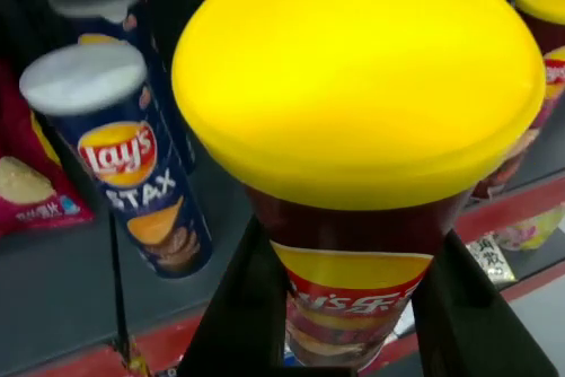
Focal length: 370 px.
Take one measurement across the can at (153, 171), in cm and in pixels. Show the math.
Physical size ≈ 20.2 cm
Endpoints: (63, 48), (211, 249)
Size in the image = sqrt((211 - 63)^2 + (249 - 48)^2) = 250 px
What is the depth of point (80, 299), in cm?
34.6
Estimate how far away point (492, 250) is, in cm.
83.8
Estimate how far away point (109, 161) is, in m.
0.232
